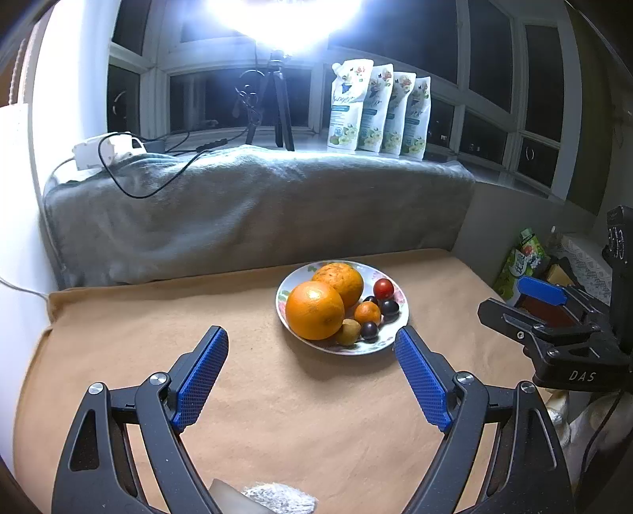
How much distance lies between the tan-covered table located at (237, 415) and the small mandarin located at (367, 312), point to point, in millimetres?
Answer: The distance is about 194mm.
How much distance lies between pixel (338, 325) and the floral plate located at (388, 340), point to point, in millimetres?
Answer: The distance is about 71mm.
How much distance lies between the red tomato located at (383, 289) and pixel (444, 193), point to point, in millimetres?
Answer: The distance is about 248mm.
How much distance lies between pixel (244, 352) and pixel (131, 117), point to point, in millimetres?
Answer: The distance is about 990mm.
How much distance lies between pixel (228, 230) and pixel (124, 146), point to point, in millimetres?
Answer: The distance is about 224mm.
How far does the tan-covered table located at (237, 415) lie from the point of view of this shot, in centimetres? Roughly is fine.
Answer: 20cm.
